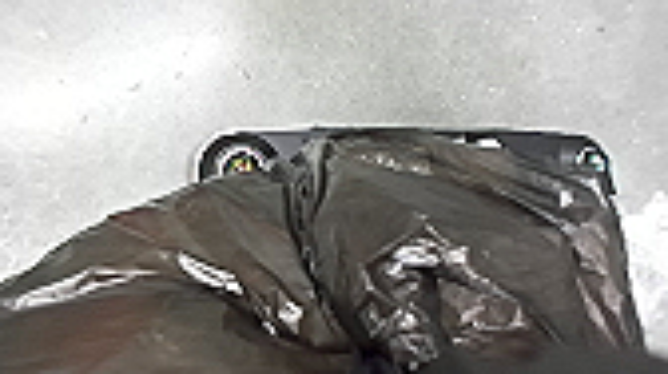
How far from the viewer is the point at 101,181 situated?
26.93 inches

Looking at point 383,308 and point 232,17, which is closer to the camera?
point 383,308

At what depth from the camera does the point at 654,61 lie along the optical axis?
109.9cm

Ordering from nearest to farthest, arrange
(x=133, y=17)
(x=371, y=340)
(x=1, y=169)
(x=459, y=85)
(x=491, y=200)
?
(x=371, y=340), (x=491, y=200), (x=1, y=169), (x=133, y=17), (x=459, y=85)

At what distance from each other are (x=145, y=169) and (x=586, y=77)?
1.16 meters

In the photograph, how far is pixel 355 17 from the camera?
0.84m

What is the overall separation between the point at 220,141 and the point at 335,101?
16.13 inches

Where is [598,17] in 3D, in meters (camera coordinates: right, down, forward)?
(0.770, -0.493, 1.050)

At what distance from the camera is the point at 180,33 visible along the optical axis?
0.73 meters

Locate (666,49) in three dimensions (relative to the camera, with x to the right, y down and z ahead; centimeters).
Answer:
(102.9, -42.6, 111.6)

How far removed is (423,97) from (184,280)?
83.0 cm

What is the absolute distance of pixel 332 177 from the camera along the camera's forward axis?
144 millimetres

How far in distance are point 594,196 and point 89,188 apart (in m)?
0.78

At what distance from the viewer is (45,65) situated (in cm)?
67.4

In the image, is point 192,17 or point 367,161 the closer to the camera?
point 367,161

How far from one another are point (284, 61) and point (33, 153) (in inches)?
19.86

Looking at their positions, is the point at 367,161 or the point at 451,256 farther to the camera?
the point at 367,161

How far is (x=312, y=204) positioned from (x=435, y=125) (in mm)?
791

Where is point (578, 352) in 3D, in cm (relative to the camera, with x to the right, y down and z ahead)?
(5.8, 3.9, 8.5)

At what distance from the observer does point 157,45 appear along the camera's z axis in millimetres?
721

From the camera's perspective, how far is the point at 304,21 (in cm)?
80.2

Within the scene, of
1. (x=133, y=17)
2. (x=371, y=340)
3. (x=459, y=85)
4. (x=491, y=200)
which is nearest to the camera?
(x=371, y=340)

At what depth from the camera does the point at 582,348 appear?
0.12 m
